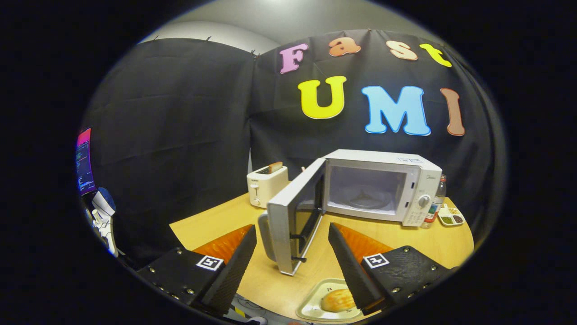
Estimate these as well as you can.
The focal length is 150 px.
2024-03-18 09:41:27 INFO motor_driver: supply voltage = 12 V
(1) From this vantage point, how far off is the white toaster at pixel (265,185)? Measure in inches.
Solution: 22.9
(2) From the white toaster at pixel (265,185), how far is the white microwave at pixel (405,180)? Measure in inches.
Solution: 20.1
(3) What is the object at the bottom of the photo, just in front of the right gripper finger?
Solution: It is a light-coloured tray with a piece of bread-like food on it.
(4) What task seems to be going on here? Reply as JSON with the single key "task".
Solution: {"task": "heating food in a microwave"}
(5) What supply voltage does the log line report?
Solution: The log line reports a supply voltage of 12 V.
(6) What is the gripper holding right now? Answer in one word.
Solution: Nothing
